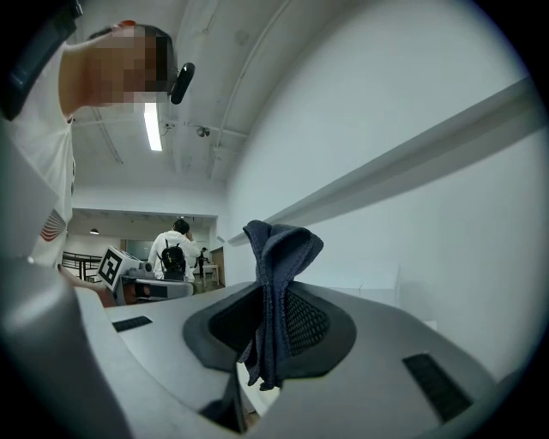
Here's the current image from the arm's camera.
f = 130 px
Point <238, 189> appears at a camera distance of 221.9 centimeters.
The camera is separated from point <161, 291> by 15.3 centimeters.
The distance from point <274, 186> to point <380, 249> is 98.4 centimeters.
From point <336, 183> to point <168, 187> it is 348.5 centimeters.
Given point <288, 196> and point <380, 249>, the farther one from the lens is point <288, 196>.
